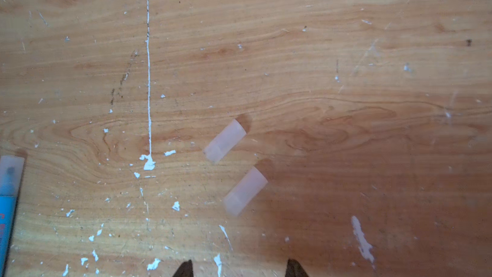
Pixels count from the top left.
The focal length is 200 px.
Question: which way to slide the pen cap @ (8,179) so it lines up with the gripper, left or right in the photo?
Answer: right

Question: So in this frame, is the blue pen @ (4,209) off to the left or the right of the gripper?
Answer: left

